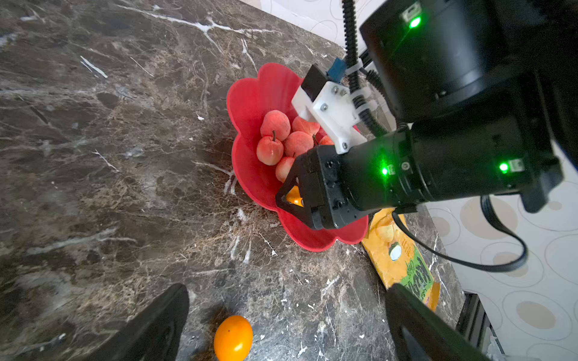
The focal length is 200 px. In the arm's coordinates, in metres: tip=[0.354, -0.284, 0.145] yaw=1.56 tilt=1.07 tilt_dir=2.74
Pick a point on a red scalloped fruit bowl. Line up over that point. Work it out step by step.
Red scalloped fruit bowl: at (259, 91)
Where the gripper would land: (207, 293)
Offset right in the image ≈ 0.017 m
Offset up in the image ≈ 0.223 m
Image right, in the arm's axes = (cos(yaw), sin(yaw)) = (cos(1.56), sin(1.56)) = (0.011, 1.000)
Image up, in the arm's axes = (-sin(yaw), cos(yaw)) = (-1.000, 0.011)
Move = offset right × image right + offset up × image up = 0.017 × (0.011, 1.000) + 0.223 × (-1.000, 0.011) = (-0.223, 0.019) m
New position = tip + move = (0.354, -0.284) + (-0.223, 0.019) = (0.131, -0.265) m
Distance to move = √((-0.223)² + 0.019²) = 0.224 m
Lined up to begin with (within 0.02 m)? 0.224 ≥ 0.02, so no
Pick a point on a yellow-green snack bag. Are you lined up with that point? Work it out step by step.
Yellow-green snack bag: at (404, 259)
Where the gripper would land: (207, 293)
Offset right in the image ≈ 0.334 m
Offset up in the image ≈ 0.050 m
Image right, in the arm's axes = (cos(yaw), sin(yaw)) = (cos(1.56), sin(1.56)) = (0.011, 1.000)
Image up, in the arm's axes = (-sin(yaw), cos(yaw)) = (-1.000, 0.011)
Move = offset right × image right + offset up × image up = 0.334 × (0.011, 1.000) + 0.050 × (-1.000, 0.011) = (-0.046, 0.335) m
New position = tip + move = (0.354, -0.284) + (-0.046, 0.335) = (0.308, 0.051) m
Distance to move = √((-0.046)² + 0.335²) = 0.338 m
Lined up (within 0.02 m)? 0.338 ≥ 0.02, so no
